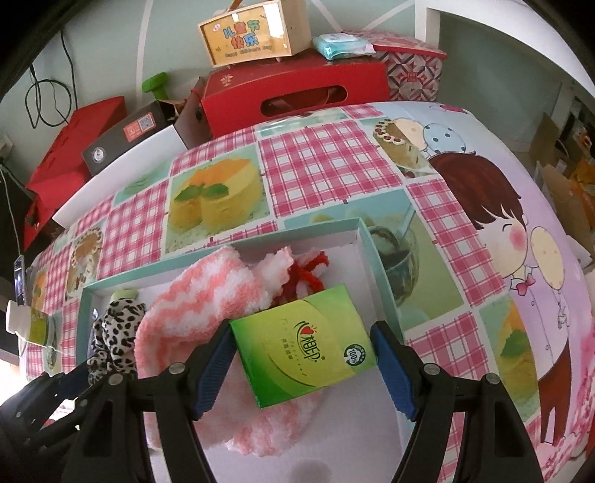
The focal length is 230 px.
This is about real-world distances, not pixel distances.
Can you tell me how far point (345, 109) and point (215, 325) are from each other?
0.304 metres

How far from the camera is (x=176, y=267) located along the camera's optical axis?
0.542 feet

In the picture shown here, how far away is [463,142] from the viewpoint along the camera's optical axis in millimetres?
199

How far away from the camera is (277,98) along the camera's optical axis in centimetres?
30.3

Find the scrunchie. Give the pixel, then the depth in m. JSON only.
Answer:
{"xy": [115, 334], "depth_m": 0.096}

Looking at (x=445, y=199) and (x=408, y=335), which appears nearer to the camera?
(x=408, y=335)

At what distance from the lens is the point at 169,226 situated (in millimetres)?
210

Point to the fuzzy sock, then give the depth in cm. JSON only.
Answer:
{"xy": [208, 297], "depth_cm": 11.6}

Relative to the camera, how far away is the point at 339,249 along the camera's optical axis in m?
0.166

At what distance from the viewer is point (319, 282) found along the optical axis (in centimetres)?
13.1

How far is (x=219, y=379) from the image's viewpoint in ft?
0.279

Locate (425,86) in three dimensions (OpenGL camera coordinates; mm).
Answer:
(285, 406, -350)

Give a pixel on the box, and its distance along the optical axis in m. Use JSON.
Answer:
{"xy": [372, 245], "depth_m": 0.137}

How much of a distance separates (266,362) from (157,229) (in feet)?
0.654

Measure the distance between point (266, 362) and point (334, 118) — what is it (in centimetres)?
27.8

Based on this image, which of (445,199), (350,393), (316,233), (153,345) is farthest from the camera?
(445,199)

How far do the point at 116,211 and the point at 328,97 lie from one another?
14.92 inches

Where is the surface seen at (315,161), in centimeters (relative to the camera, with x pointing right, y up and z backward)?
(1.4, 10.3, -21.6)

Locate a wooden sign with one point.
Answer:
(253, 33)

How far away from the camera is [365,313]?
0.146 meters

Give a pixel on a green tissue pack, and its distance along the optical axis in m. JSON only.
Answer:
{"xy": [301, 345], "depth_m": 0.102}

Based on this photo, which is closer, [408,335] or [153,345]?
[153,345]
